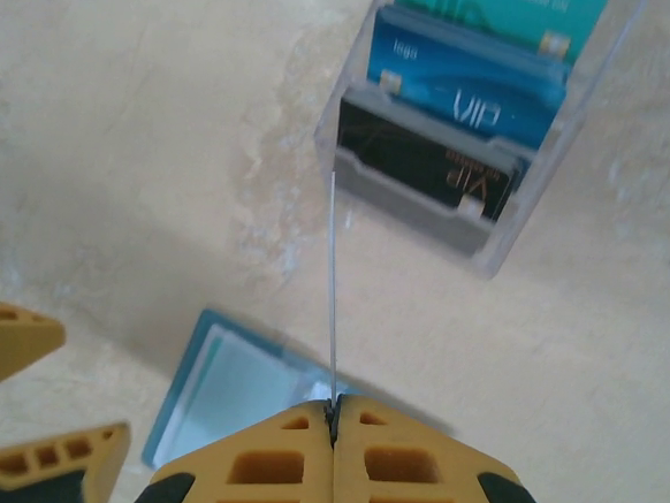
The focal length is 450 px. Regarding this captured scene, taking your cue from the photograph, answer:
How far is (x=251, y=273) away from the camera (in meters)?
0.274

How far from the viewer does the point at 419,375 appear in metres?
0.237

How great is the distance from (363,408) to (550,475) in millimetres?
179

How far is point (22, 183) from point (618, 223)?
398 mm

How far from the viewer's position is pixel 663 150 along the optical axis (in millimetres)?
215

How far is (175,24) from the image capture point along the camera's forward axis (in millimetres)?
315

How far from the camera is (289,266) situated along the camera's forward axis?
0.267m

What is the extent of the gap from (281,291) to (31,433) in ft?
0.702

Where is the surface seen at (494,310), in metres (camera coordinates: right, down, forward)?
(0.081, 0.030, 0.230)

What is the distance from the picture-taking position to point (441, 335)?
0.236 metres

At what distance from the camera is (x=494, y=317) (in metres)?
0.229

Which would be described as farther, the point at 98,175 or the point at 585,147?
the point at 98,175

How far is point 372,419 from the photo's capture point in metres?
0.081

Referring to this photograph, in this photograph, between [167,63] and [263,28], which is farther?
[167,63]

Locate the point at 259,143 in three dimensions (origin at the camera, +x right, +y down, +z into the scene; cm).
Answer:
(-4.7, -6.7, 28.3)

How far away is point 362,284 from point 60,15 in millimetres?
321

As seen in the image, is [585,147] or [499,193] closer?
[499,193]
